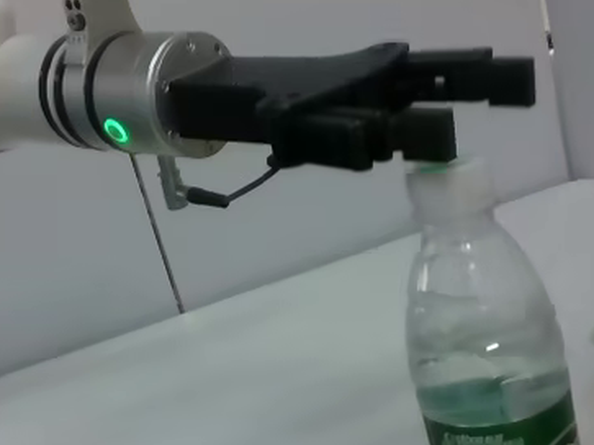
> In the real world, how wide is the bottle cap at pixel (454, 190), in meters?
0.020 m
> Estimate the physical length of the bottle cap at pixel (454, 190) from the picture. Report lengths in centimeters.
3.0 cm
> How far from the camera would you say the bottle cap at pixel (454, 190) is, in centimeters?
36.8 cm
